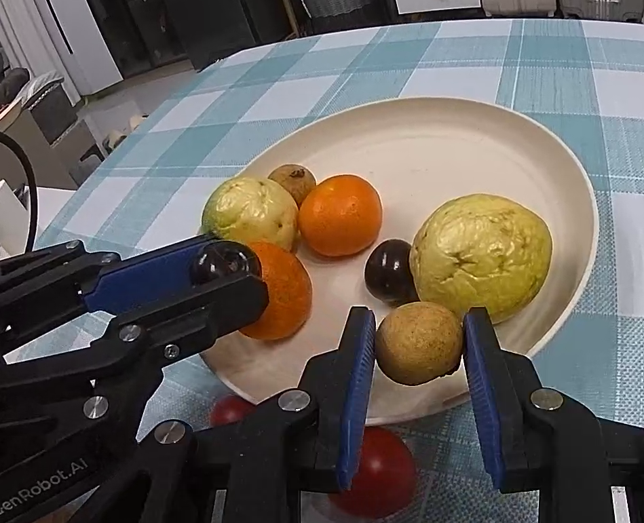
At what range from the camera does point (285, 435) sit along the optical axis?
0.07 m

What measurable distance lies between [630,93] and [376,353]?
260mm

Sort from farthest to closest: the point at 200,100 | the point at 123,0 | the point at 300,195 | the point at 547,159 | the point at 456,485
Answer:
the point at 123,0 → the point at 200,100 → the point at 300,195 → the point at 547,159 → the point at 456,485

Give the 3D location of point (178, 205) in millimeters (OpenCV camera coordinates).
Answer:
(-112, -40, 305)

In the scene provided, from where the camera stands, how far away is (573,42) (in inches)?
11.11

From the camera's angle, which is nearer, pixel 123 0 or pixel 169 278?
pixel 169 278

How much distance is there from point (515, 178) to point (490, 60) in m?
0.17

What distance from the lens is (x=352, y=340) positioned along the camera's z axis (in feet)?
0.34

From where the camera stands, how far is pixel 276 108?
35.9 cm

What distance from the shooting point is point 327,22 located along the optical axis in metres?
1.73

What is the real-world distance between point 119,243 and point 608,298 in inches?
12.74

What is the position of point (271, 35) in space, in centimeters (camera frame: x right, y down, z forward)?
(-33.5, -121.6, 204.7)

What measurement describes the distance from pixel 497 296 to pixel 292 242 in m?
0.10

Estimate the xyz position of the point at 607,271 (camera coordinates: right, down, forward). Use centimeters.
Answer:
(12.0, 0.7, 14.7)

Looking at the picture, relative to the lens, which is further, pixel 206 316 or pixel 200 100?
pixel 200 100

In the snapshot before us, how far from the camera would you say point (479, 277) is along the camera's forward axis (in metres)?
0.12

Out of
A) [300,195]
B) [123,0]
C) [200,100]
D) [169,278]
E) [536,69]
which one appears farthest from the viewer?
[123,0]

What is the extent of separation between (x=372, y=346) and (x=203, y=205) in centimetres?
21.3

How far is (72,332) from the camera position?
0.26 metres

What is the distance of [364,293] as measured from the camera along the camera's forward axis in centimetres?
18.6

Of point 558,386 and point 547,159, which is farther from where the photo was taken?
point 547,159

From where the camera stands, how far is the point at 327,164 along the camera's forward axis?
25.3 cm

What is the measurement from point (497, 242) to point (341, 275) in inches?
3.50
